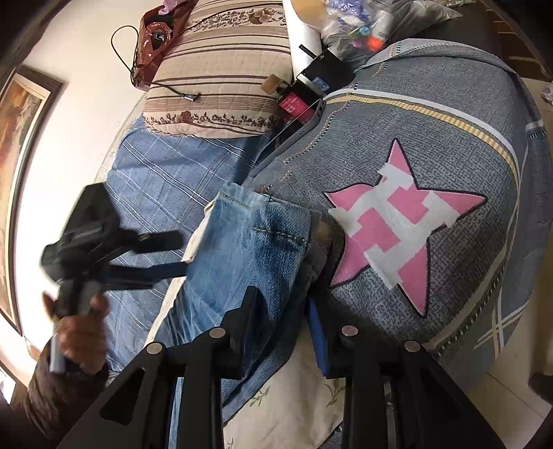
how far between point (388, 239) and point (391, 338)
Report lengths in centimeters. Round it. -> About 5 centimetres.
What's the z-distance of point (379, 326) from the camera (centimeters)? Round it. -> About 9 centimetres.
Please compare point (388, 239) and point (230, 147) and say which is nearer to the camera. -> Point (388, 239).
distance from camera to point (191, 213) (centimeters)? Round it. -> About 51 centimetres.
